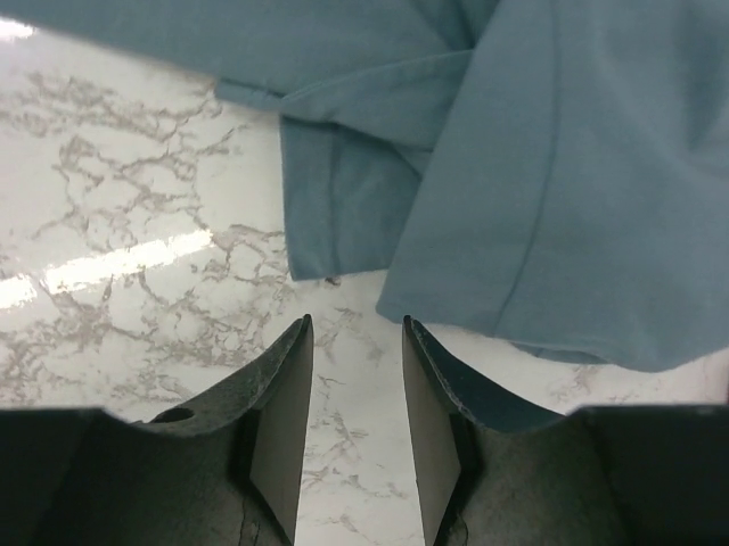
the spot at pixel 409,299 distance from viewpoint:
21.1 cm
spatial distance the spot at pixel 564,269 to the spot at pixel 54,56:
22.4 cm
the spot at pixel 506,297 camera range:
20.3 cm
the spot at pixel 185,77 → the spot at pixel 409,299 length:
13.7 cm
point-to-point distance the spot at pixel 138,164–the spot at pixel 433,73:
12.9 cm
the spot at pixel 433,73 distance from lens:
17.9 cm
